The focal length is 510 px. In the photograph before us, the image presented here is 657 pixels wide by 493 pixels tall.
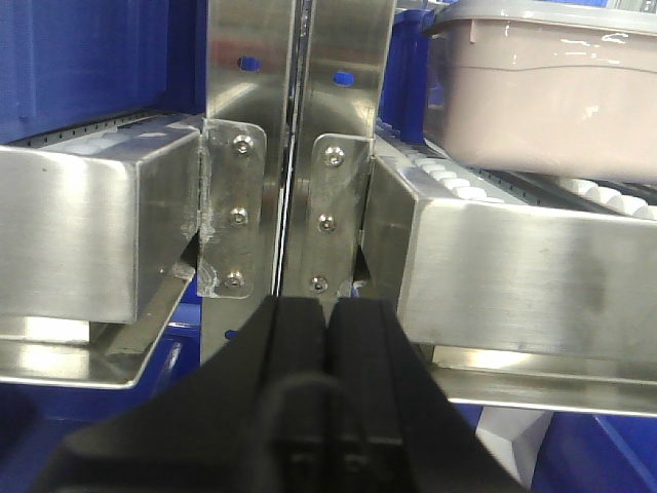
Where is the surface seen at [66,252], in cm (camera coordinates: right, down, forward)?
(-9.9, 1.1, 20.1)

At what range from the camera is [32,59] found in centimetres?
32.6

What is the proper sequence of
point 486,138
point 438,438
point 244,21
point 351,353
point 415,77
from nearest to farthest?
point 438,438 → point 351,353 → point 244,21 → point 486,138 → point 415,77

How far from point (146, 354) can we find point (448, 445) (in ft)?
0.671

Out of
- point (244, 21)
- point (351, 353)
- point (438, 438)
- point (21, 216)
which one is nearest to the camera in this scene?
point (438, 438)

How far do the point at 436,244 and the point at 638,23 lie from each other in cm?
34.3

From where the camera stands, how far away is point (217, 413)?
0.222 feet

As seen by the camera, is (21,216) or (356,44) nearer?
(21,216)

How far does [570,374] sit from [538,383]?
18 millimetres

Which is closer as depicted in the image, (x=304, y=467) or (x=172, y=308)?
(x=304, y=467)

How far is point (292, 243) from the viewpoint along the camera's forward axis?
1.129 ft

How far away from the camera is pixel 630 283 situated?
0.726 ft

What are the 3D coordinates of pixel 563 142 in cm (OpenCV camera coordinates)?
(23.7, -7.9, 48.9)

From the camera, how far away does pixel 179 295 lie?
30.7cm

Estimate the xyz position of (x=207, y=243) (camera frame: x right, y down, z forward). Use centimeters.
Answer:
(-7.2, 1.3, 33.7)

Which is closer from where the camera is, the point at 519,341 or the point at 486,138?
the point at 519,341

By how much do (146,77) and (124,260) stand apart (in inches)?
15.54

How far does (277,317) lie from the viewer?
0.102 m

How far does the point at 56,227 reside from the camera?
199mm

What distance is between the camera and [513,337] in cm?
22.3

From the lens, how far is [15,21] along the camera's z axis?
0.298 meters

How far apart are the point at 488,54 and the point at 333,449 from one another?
42.9 centimetres

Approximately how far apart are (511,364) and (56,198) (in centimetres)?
22.1
